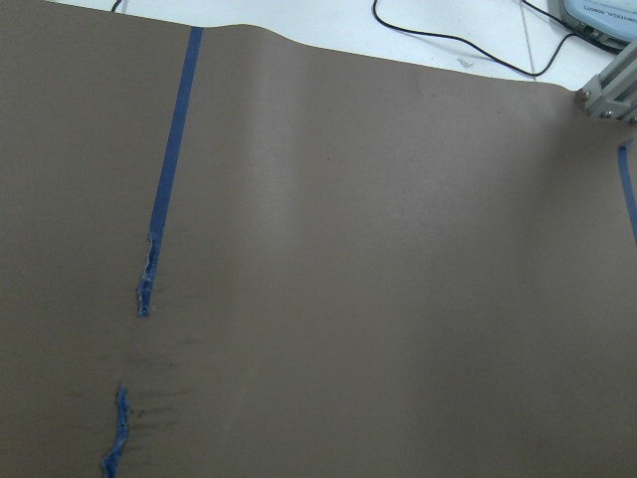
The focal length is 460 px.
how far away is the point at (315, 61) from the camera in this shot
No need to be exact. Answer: 41 centimetres.
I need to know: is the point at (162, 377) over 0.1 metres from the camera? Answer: Yes.
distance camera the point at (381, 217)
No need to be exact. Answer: 36 centimetres.
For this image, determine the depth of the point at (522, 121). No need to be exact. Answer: 43 centimetres.
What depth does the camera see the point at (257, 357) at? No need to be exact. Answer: 31 centimetres.
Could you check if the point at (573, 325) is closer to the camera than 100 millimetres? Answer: No.
